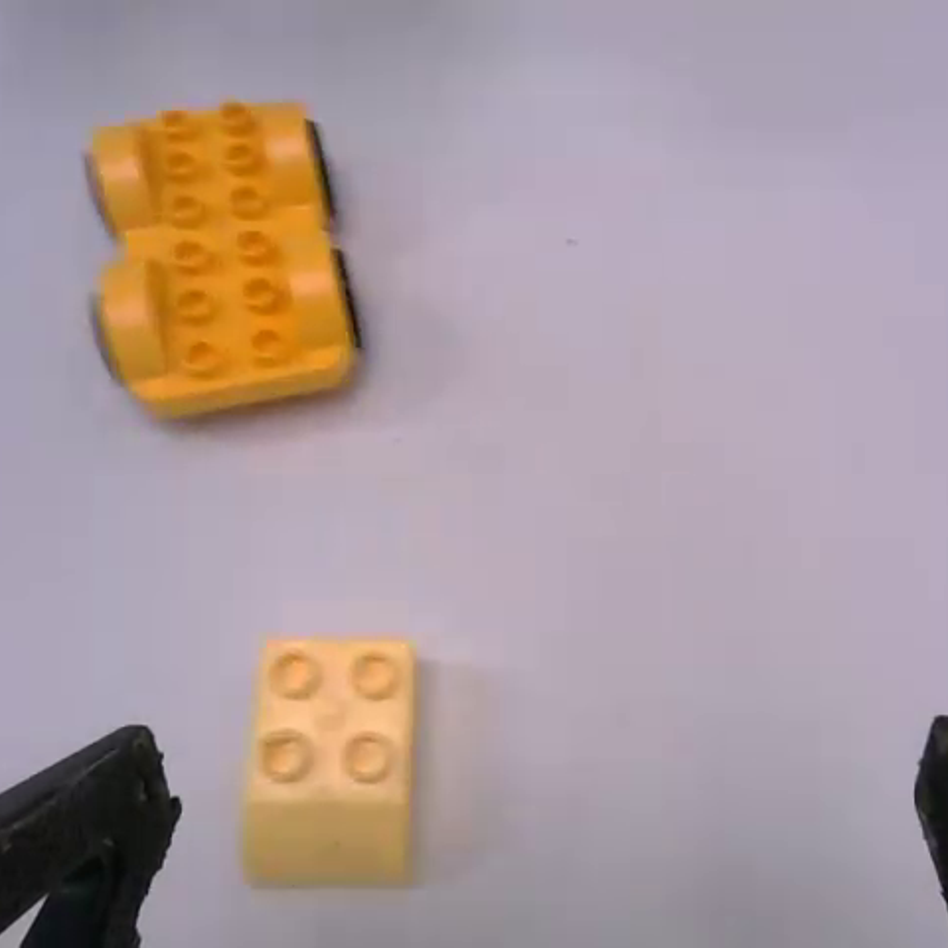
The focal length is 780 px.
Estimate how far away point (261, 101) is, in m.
0.25
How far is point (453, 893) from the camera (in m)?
0.16
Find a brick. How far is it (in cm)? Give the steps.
Location: (330, 773)
Edges: (330, 886), (334, 639)
Apparent span = sqrt((334 - 330)**2 + (886 - 639)**2) = 247 px
Actual span ~ 4.8 cm
Distance = focal length * actual span / apparent span = 780 * 4.8 / 247 = 15.2 cm
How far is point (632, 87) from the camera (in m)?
0.27
